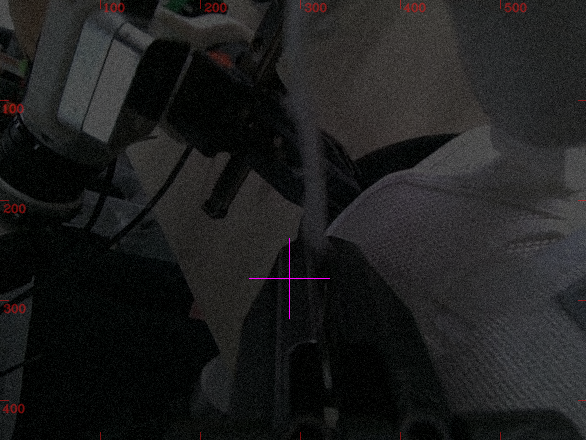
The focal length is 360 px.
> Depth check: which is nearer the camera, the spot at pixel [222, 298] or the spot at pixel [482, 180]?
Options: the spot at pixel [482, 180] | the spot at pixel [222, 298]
the spot at pixel [482, 180]
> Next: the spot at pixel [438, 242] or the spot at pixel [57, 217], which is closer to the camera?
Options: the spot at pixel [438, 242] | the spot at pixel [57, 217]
the spot at pixel [438, 242]
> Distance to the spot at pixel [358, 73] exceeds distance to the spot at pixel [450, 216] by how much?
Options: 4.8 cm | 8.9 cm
8.9 cm
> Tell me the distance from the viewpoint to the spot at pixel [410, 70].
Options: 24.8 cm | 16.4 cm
16.4 cm
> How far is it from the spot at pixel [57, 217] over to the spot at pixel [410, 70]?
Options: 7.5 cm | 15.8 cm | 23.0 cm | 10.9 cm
23.0 cm
